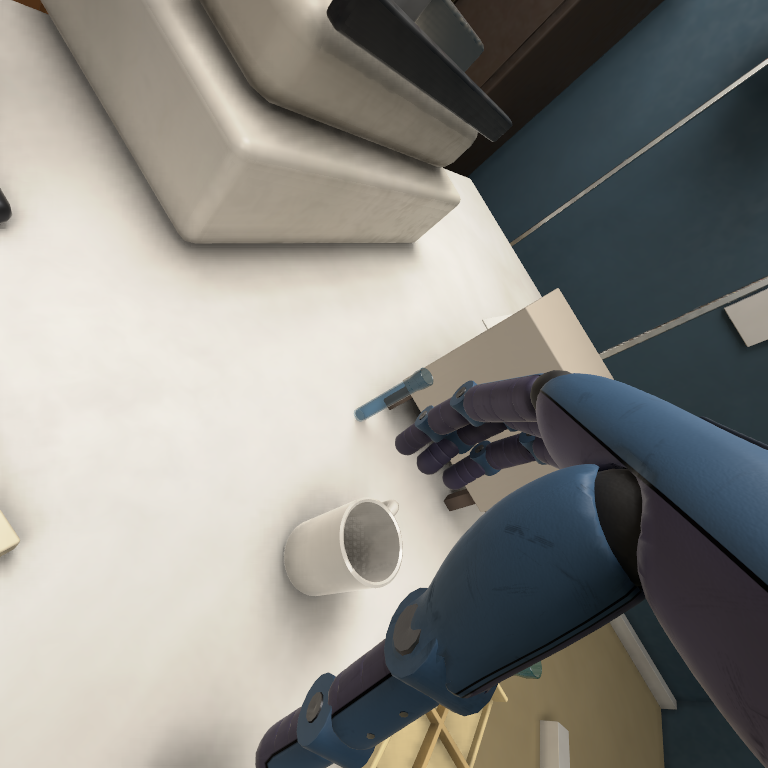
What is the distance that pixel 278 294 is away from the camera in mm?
495

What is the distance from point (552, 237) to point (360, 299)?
5.905 ft

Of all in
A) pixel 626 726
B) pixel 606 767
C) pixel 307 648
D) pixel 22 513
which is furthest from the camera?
pixel 626 726

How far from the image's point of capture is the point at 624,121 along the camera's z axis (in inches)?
69.54

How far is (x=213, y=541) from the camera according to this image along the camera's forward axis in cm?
31.8

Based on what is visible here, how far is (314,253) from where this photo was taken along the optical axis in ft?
1.930

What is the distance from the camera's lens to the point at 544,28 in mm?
1306

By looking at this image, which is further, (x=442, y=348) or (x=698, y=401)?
(x=698, y=401)

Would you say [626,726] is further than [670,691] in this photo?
No

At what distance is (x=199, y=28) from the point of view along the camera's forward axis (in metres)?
0.368

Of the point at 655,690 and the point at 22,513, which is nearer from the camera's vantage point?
the point at 22,513

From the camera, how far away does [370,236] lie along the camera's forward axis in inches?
26.68

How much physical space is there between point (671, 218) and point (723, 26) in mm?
689

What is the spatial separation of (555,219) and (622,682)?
258.8 cm

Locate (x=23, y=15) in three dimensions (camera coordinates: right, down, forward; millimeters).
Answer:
(-371, -379, 406)

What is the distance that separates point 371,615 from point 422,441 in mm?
271

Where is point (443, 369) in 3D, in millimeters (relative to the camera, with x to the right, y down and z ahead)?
(72, -18, 480)

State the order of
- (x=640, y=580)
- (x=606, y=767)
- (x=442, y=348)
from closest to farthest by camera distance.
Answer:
(x=640, y=580) → (x=442, y=348) → (x=606, y=767)

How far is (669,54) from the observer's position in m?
1.633

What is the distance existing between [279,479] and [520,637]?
13.17 inches

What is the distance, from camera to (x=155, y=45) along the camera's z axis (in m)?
0.354

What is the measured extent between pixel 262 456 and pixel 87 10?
468 mm

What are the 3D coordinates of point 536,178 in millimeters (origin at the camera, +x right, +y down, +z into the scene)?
(774, -1043, 2004)
